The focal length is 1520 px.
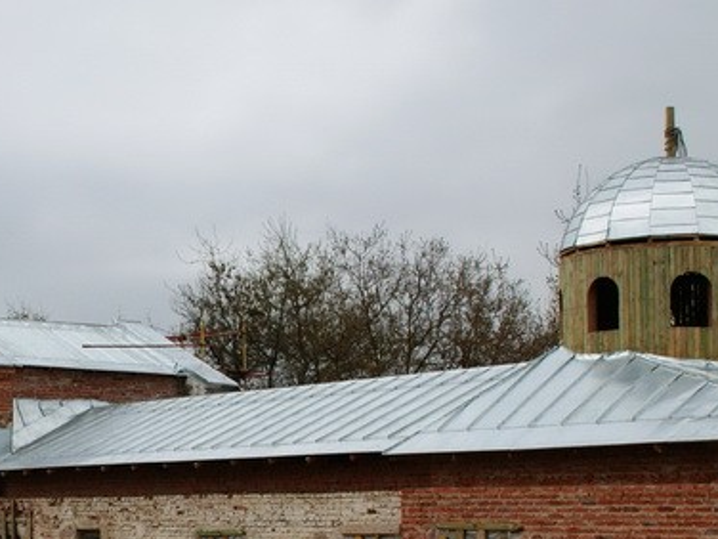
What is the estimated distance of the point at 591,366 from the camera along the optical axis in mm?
17817

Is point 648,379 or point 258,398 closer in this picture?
point 648,379

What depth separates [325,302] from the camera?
1708 inches

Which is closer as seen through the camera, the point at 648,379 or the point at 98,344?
the point at 648,379

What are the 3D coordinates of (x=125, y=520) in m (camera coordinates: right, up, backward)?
(-3.44, -3.70, -22.12)

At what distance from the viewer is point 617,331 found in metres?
18.5

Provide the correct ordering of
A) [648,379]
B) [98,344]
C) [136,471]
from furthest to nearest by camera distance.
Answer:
[98,344]
[136,471]
[648,379]

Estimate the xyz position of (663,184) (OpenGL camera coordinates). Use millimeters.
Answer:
(3749, 1042, -19099)

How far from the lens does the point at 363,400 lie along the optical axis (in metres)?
20.7

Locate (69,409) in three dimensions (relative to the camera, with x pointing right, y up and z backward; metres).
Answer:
(-5.21, -2.53, -27.10)

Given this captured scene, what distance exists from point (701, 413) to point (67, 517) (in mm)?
11912

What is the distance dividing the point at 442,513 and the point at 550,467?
5.20 ft

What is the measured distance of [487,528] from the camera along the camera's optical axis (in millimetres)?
16255

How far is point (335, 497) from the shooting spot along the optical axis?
1862cm

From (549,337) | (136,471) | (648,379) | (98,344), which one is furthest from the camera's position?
(549,337)

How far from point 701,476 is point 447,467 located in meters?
3.15

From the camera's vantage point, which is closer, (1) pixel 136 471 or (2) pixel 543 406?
(2) pixel 543 406

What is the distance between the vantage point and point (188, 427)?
2255 centimetres

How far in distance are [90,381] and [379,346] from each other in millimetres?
16154

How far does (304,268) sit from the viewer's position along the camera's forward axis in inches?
1727

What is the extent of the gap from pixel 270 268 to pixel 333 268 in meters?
1.92

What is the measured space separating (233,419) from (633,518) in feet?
27.3

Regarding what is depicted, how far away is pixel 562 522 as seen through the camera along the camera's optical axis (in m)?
15.6
